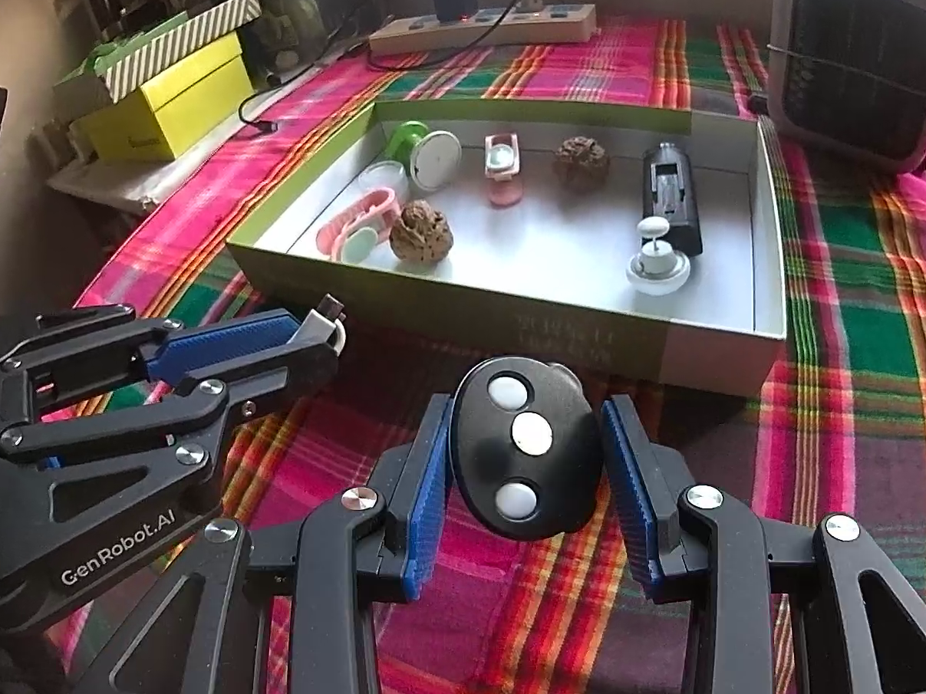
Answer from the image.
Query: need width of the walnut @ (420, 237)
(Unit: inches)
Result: approximately 1 in
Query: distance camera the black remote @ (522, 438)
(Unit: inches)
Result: approximately 4 in
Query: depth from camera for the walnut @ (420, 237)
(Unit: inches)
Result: approximately 8 in
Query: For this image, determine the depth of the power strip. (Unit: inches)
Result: approximately 16 in
